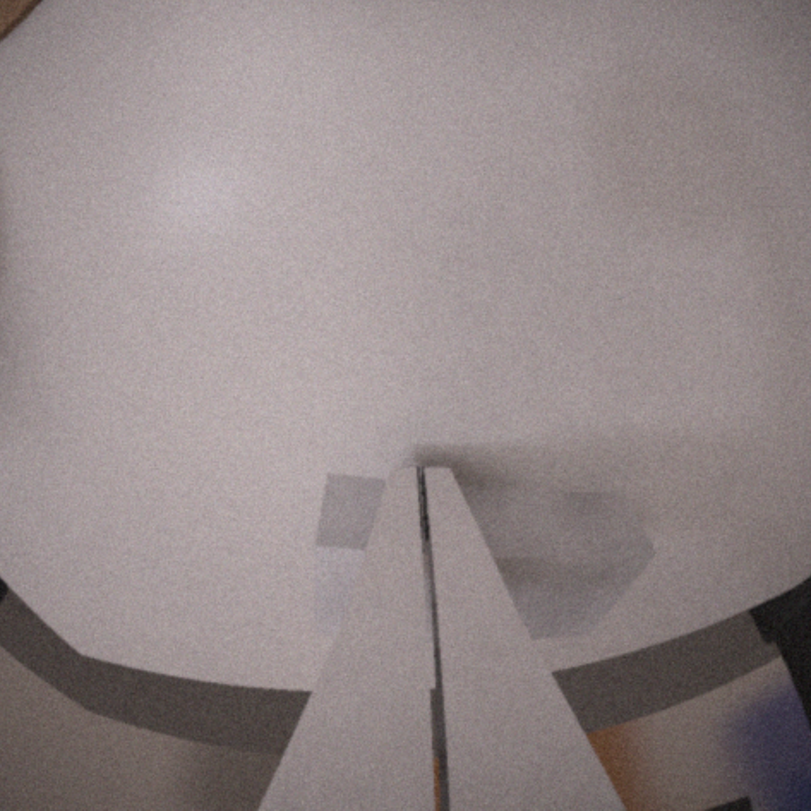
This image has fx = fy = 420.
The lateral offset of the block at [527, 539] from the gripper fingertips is 3.3 cm to the right.
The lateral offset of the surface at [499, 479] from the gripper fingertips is 2.8 cm to the right.
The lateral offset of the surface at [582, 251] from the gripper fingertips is 4.0 cm to the right.
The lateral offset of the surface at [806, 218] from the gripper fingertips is 12.9 cm to the right.
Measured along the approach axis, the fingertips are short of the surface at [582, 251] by 1.2 cm.
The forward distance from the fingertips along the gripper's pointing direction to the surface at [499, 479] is 1.2 cm.
